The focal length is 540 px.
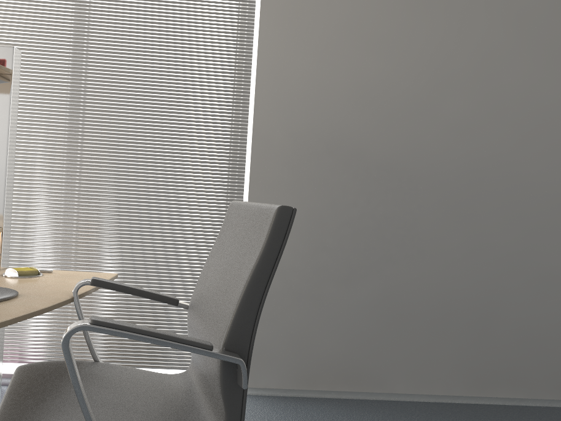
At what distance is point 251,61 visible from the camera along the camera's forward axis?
300 centimetres

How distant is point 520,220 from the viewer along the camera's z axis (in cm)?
308

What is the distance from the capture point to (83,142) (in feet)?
9.58

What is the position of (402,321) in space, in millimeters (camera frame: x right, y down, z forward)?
(671, 614, 3037)

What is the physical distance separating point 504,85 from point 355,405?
1.93 metres

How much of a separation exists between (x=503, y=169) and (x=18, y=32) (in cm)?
276

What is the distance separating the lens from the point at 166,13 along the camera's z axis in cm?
294

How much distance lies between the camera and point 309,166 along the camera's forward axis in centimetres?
297

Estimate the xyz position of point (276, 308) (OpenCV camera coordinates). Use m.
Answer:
(-0.02, 0.53, 2.97)

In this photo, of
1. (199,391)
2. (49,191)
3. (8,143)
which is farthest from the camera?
(49,191)

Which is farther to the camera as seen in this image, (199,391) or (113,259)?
(113,259)

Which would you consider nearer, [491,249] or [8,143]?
[8,143]

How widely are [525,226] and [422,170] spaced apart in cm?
67

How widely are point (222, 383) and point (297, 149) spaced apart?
1.86 metres

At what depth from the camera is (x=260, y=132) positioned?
9.64 feet

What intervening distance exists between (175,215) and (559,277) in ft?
7.15

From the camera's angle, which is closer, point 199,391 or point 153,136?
point 199,391

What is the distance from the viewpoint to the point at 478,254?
3.07 m

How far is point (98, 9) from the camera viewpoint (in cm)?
291

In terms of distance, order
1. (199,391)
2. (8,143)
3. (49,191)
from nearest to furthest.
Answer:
(199,391) → (8,143) → (49,191)

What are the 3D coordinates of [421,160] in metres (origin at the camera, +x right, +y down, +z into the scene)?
(0.78, -0.28, 3.02)

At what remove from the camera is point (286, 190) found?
296 centimetres

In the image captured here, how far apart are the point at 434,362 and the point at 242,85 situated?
187cm
